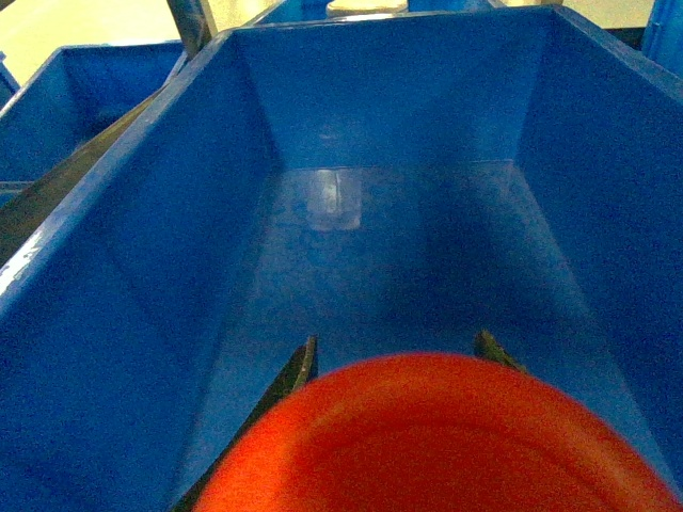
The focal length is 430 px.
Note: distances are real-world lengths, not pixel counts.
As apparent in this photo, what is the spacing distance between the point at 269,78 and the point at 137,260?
0.302 meters

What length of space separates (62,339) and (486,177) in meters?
0.445

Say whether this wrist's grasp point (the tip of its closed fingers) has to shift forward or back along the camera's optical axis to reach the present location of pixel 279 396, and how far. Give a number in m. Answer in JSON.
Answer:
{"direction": "back", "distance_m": 0.023}

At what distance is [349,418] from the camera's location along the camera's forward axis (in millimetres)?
64

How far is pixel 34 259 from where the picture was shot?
18.1 cm

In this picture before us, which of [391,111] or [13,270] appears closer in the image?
[13,270]

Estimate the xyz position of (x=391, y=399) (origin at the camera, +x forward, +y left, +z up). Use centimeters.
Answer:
(6.6, -0.6, -2.0)

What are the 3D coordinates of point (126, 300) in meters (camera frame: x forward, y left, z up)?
(0.239, 0.126, -0.019)

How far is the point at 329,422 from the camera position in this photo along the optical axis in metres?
0.064

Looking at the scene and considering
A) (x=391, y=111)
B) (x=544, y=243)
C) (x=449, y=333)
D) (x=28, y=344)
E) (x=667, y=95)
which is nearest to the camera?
(x=28, y=344)

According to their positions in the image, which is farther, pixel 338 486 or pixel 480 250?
pixel 480 250

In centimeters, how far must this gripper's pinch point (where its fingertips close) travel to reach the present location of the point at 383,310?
27.6

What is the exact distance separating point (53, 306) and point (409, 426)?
18.5 cm

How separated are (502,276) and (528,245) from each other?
0.171ft

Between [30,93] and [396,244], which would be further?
[30,93]

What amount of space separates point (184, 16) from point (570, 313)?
84.2 centimetres

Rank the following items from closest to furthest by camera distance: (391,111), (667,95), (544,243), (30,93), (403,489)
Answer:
(403,489)
(667,95)
(544,243)
(391,111)
(30,93)

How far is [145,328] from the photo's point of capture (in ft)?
0.844

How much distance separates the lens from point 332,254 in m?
0.432

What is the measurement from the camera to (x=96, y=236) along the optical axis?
0.710 feet

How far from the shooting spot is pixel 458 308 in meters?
0.370

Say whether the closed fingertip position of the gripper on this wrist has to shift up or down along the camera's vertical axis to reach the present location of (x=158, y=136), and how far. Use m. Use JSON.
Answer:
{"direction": "up", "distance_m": 0.108}

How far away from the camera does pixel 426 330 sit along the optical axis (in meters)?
0.357

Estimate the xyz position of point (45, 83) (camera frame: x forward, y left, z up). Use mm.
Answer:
(929, 664, 396)

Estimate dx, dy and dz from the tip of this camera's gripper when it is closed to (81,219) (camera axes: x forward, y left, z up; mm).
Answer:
(106, 139, 45)

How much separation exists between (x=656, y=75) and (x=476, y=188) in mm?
220

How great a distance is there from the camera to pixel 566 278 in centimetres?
38.3
